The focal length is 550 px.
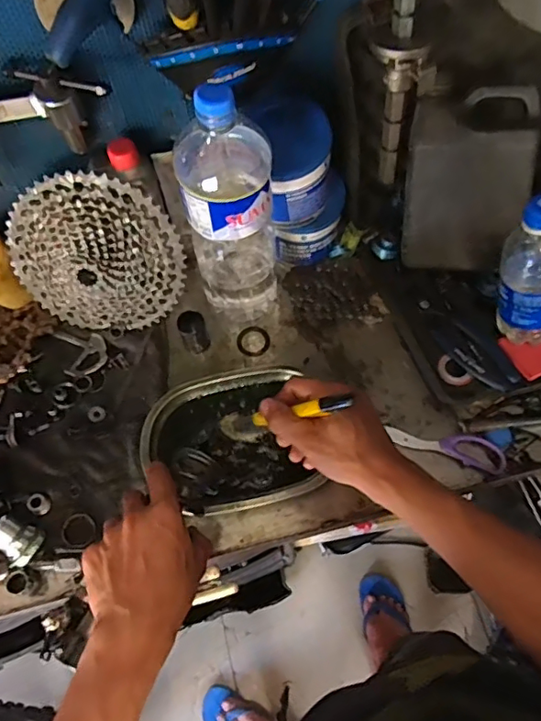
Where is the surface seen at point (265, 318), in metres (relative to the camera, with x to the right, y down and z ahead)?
(-0.006, -0.053, 0.701)

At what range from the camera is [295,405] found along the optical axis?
0.49 meters

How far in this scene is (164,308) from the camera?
666 millimetres

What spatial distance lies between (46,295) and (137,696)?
0.46 m

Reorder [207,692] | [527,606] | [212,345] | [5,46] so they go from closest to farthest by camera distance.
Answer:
[527,606], [5,46], [212,345], [207,692]

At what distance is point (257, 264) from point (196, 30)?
11.00 inches

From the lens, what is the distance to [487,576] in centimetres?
41.8

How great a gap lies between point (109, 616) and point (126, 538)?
5.7 cm

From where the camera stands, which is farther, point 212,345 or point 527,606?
point 212,345

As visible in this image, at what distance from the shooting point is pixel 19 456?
2.026 ft

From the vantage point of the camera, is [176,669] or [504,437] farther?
[176,669]

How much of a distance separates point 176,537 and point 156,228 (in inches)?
13.31

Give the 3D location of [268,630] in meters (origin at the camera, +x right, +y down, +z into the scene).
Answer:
(-0.005, 0.651, 1.316)

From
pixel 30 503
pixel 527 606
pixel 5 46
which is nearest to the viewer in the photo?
pixel 527 606

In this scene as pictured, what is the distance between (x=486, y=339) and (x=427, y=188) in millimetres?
178

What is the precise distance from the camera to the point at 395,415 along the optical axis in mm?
634

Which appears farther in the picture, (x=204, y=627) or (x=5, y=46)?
(x=204, y=627)

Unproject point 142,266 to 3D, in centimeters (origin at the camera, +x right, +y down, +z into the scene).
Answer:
(-14.5, -10.7, 62.3)

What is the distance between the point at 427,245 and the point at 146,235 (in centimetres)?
31.6

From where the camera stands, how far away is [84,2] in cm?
42.0

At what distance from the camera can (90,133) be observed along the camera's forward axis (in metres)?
0.58

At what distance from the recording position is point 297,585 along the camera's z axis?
1335 millimetres

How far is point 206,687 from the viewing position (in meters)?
1.26
